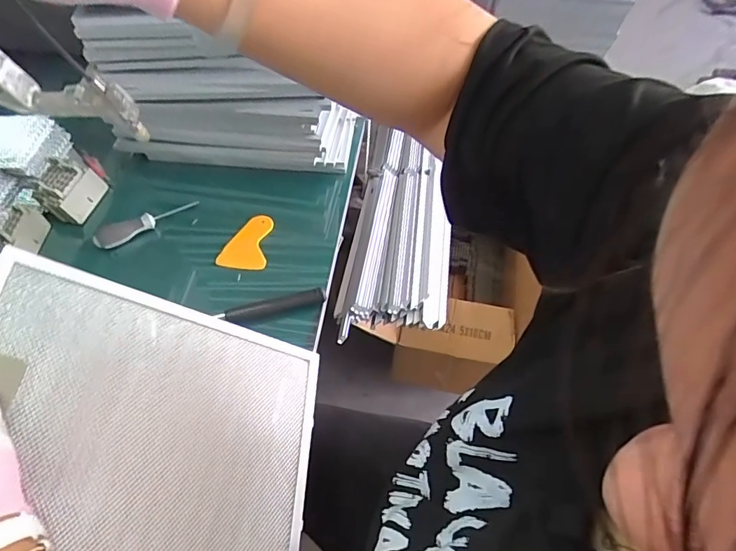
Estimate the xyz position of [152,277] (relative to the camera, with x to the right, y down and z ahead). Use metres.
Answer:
(-0.460, 0.005, 0.932)

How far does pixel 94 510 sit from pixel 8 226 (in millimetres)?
451

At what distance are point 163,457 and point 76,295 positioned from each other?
18.0 cm

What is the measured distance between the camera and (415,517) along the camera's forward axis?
0.990 ft

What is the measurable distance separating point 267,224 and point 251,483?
0.373 m

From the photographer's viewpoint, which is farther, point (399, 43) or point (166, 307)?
point (166, 307)

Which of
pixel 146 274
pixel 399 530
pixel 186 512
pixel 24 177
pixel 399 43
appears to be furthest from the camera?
pixel 146 274

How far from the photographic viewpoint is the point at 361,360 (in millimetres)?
1264

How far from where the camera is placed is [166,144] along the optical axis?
0.710 meters

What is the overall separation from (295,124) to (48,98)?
1.337 ft

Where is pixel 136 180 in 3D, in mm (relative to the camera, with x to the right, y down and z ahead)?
(-409, -164, 785)

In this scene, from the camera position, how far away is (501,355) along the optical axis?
96.1 centimetres

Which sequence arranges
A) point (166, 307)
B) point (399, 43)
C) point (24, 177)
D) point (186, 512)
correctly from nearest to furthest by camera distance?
point (399, 43) < point (186, 512) < point (166, 307) < point (24, 177)

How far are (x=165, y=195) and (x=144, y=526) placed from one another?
589 mm

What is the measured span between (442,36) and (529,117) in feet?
0.310

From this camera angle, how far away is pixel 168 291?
97.0cm

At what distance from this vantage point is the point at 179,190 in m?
0.795

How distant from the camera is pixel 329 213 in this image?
2.640 ft

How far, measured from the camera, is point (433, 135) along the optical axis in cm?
36.1

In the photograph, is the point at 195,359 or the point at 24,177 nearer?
the point at 195,359

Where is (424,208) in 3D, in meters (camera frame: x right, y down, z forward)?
(0.086, -0.103, 0.754)

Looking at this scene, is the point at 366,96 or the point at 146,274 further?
the point at 146,274

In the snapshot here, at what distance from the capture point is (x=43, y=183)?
653mm
